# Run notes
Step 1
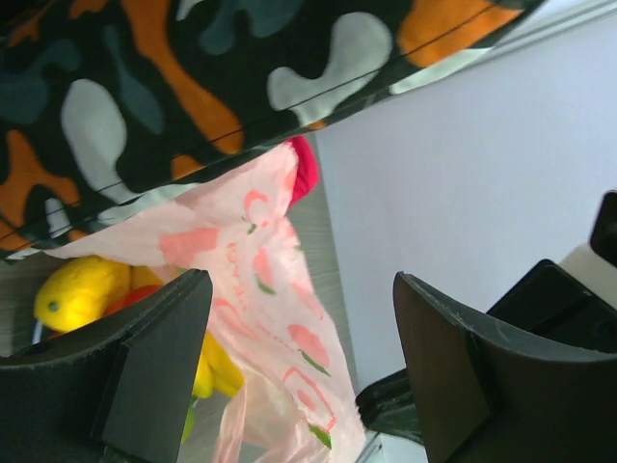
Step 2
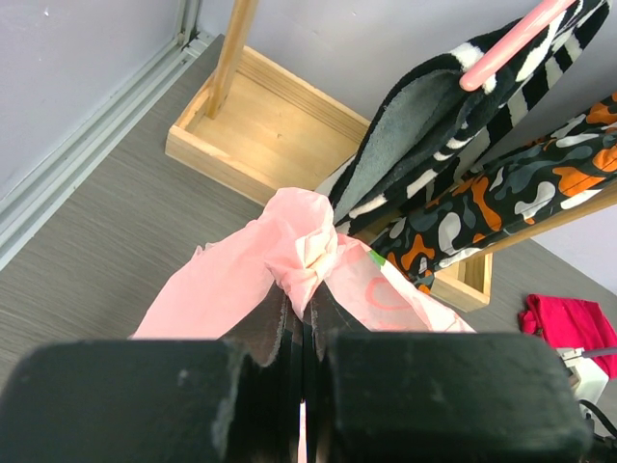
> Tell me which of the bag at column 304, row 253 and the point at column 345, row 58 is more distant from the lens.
The point at column 345, row 58.
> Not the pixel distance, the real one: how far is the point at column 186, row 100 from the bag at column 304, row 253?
Approx. 54.2 cm.
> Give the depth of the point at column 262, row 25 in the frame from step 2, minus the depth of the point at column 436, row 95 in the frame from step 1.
-17.0 cm.
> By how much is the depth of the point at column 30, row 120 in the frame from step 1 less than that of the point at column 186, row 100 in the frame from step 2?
44.7 cm.
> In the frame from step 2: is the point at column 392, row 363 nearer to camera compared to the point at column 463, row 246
Yes.
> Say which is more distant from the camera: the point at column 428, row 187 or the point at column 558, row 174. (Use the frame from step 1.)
The point at column 428, row 187.
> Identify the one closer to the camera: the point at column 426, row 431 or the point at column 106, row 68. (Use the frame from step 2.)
The point at column 426, row 431.
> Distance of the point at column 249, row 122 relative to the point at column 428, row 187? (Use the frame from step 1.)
Approx. 77.1 cm.
